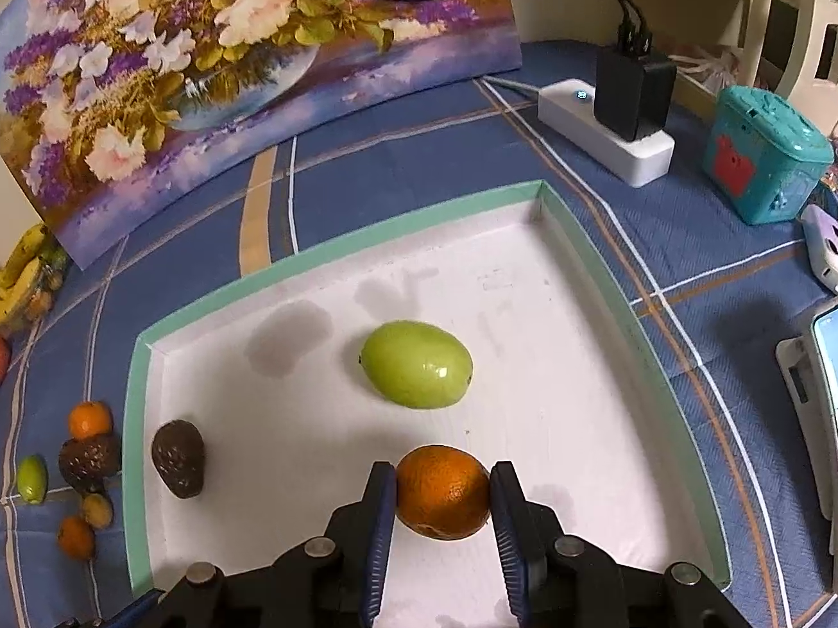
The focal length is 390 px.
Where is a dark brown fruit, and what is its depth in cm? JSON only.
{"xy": [178, 448], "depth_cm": 17.4}
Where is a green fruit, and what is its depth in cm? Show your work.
Location: (413, 364)
Edges: (362, 347), (469, 382)
Size in pixels = √((469 − 362)² + (382 − 347)²) = 113 px
Physical size ≈ 4.8 cm
Depth = focal length × physical size ÷ size in pixels = 390 × 4.8 ÷ 113 = 16.6 cm
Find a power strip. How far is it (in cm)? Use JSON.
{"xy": [566, 103], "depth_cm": 23.6}
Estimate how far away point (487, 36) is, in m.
0.276
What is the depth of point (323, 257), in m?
0.212
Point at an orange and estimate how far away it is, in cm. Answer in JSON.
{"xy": [441, 485], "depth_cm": 11.1}
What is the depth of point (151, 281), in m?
0.273
